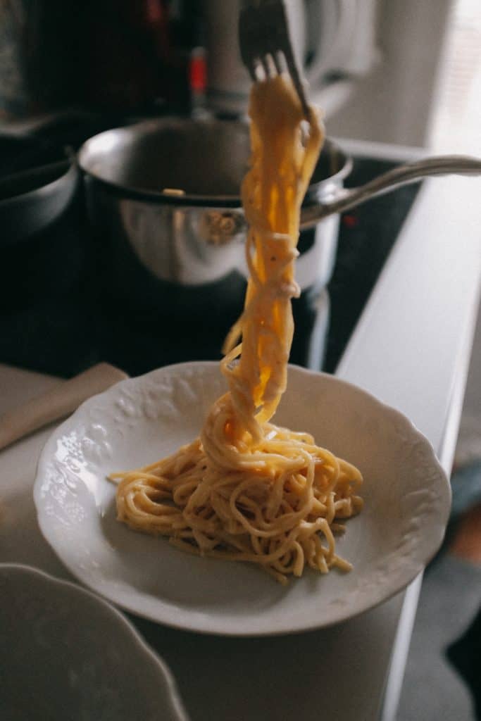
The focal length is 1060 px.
Work out how long the white ceramic plate at 231,584 is. Give it in centimetres. Digits only.
Answer:
23.4
How long would the spaghetti at 237,432 be if I held it up to a ruler? Give it in centimetres. Digits only.
Answer:
27.8
Do you know how wide the spaghetti at 237,432 is? Give it in centimetres. Digits only.
Answer:
14.2
